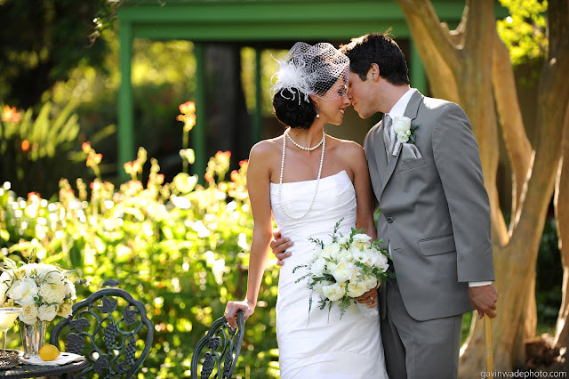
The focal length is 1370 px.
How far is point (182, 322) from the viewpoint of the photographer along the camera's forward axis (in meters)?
10.2

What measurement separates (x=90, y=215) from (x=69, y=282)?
5403 millimetres

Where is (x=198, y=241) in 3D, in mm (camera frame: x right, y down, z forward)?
(-643, 390, 10256)

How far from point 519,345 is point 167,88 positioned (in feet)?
104

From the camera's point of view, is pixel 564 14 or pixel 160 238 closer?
pixel 564 14

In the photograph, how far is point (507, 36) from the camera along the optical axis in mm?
13381

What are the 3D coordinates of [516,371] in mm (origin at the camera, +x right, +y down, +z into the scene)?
(1680, 1314, 9884)

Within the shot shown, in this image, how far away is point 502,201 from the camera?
2120 centimetres

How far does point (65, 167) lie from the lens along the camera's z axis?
18425 millimetres

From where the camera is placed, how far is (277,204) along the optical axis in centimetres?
652

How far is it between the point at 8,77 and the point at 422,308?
25.5 m

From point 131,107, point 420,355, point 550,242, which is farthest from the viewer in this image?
point 131,107

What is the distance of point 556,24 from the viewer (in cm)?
943

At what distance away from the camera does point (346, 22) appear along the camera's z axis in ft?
57.9

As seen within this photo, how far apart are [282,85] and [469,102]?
3.08 m

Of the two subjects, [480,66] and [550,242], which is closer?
[480,66]

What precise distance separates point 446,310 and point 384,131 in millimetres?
920

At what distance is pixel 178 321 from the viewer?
10161mm

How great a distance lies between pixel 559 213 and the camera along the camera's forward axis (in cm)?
1012

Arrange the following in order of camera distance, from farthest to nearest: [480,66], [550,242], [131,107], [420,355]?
[131,107] > [550,242] > [480,66] > [420,355]

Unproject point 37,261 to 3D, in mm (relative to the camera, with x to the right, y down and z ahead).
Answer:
(-1882, 546, 10432)

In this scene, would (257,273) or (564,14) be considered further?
(564,14)

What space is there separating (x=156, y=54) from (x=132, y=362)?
5000 centimetres
